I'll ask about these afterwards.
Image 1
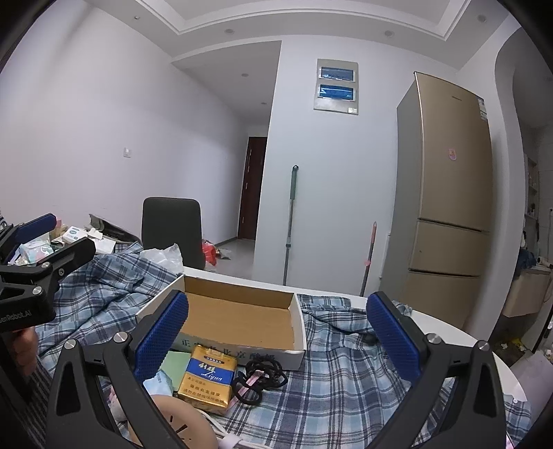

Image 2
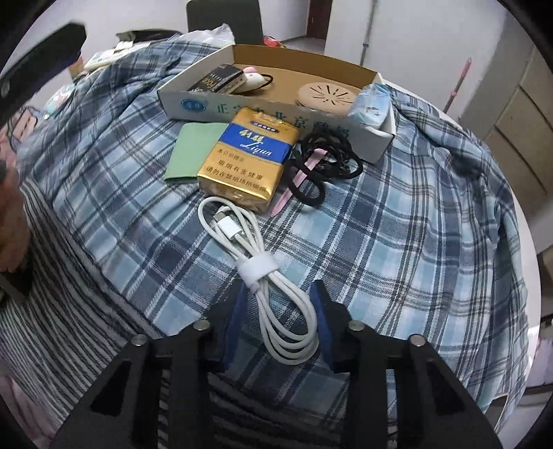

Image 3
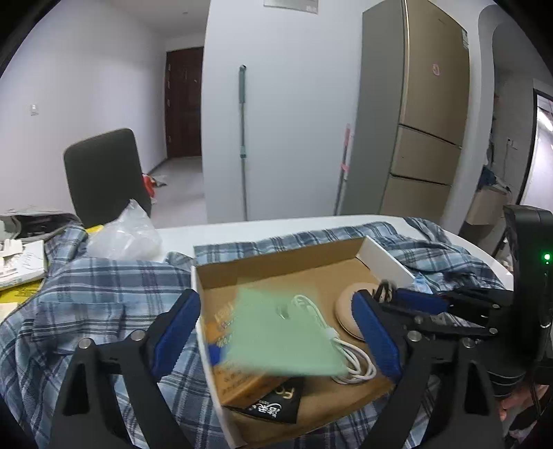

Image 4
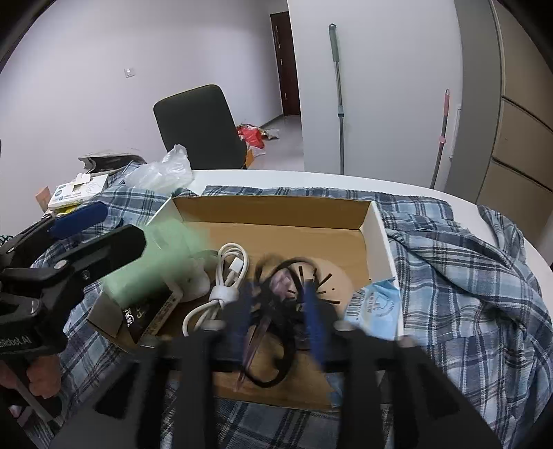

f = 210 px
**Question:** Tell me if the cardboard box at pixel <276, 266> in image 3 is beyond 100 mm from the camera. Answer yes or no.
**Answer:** Yes.

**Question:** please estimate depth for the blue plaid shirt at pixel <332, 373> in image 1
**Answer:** 238 mm.

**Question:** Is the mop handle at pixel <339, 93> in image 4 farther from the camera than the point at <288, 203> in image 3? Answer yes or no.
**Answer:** No.

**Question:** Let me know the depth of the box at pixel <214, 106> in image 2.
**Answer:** 174 mm.

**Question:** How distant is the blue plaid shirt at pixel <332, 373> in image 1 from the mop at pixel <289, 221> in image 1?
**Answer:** 1266 mm.

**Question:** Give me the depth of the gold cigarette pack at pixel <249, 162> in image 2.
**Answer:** 144 mm.

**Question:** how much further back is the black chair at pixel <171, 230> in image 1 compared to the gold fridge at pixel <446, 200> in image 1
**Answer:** 317 mm.

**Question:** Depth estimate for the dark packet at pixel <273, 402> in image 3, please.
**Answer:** 118 mm.

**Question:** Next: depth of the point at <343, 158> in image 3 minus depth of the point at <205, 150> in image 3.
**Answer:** -164 mm.

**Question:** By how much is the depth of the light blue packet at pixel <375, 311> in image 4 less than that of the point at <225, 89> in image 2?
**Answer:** 85 mm.

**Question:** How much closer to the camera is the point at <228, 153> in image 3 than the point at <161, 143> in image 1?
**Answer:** 734 mm.

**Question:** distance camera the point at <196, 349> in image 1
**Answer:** 223 mm.

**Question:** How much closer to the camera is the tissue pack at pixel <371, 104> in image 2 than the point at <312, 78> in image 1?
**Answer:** 1161 mm.

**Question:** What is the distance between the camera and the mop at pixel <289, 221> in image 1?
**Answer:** 1477 mm.

